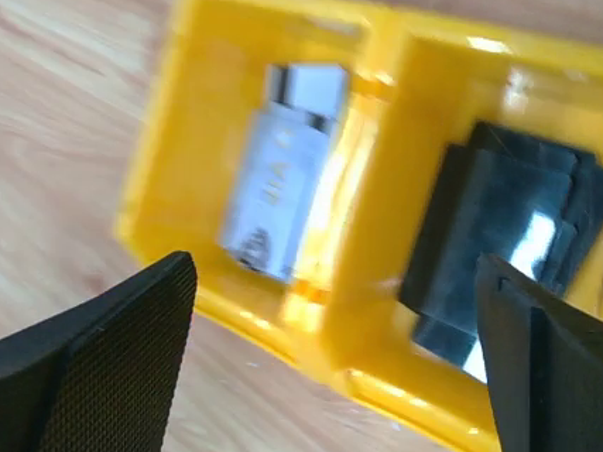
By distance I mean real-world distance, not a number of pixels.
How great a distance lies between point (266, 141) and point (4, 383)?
289 millimetres

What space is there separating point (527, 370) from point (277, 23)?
25.5 cm

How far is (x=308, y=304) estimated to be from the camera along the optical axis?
0.259m

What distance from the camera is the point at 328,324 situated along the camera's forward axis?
26.0 cm

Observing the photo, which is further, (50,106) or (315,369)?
(50,106)

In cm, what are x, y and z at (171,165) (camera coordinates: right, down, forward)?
(-6.7, -3.2, 32.5)

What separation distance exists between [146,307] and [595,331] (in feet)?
0.257

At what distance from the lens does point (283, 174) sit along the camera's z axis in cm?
34.9

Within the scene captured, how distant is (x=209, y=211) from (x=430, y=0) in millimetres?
171

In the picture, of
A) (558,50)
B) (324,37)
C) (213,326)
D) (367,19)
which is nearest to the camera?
(558,50)

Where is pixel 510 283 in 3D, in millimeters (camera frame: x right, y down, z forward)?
(41, 11, 116)

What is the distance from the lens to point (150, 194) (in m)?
0.322

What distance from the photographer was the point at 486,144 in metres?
0.286

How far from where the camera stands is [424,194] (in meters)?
0.297

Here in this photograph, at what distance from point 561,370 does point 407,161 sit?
0.195m

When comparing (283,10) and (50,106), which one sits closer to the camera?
(283,10)

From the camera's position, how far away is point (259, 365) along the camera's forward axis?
37.0 cm

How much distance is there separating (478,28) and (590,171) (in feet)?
0.300

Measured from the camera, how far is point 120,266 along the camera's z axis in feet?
1.429

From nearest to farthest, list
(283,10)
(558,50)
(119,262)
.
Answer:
(558,50) < (283,10) < (119,262)

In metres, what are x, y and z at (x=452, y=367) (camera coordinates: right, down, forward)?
(0.074, 0.069, 0.294)

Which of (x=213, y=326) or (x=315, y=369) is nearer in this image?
(x=315, y=369)

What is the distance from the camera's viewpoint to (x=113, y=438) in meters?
0.102
